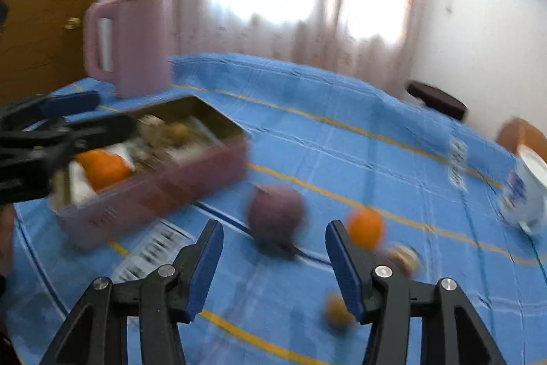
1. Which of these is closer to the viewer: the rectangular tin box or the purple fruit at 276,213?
the purple fruit
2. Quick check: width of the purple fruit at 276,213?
about 3.8 centimetres
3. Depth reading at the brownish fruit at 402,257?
about 14.3 centimetres
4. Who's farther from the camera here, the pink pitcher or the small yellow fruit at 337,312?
the pink pitcher
